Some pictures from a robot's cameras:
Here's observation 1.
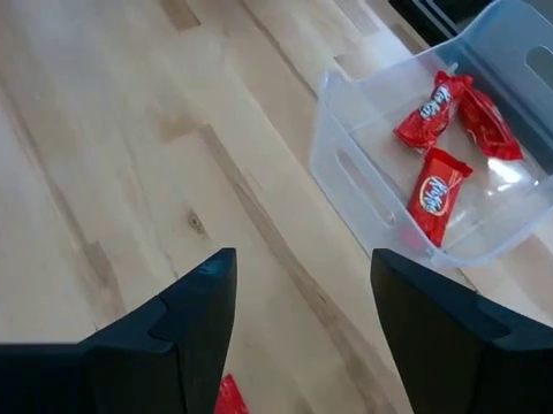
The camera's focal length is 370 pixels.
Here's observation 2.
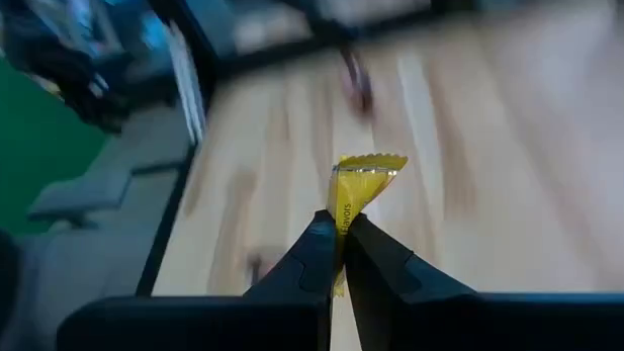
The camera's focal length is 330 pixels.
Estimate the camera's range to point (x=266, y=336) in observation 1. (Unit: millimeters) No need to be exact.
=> 235mm.
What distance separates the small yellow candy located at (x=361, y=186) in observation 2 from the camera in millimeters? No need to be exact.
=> 93mm.
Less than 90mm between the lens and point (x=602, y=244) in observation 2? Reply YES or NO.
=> NO.
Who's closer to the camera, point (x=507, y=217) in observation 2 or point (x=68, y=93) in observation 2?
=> Point (x=507, y=217) in observation 2.
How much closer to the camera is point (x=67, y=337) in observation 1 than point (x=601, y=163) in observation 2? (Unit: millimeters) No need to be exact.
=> 34mm.
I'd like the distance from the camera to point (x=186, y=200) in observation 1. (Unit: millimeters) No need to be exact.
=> 264mm.
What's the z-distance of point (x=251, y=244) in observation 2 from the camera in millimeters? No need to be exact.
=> 319mm.
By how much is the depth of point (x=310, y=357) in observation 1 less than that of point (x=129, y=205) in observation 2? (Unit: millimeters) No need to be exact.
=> 192mm.
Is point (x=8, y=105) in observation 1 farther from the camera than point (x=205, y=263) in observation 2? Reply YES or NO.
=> NO.
